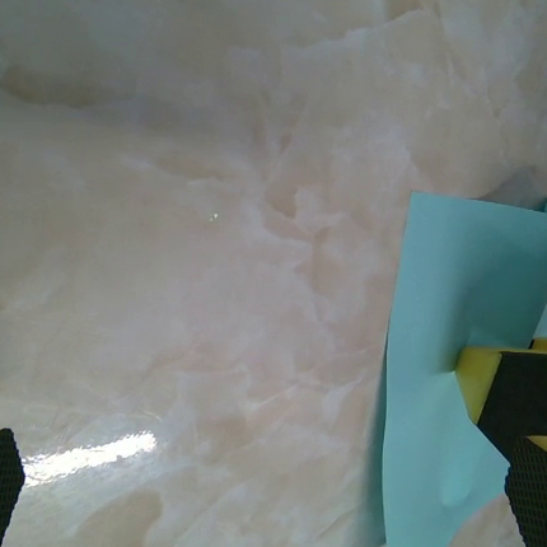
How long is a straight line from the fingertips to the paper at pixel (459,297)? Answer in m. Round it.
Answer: about 0.18 m
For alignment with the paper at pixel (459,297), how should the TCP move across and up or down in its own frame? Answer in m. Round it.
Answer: 0.10 m to the right / 0.04 m down
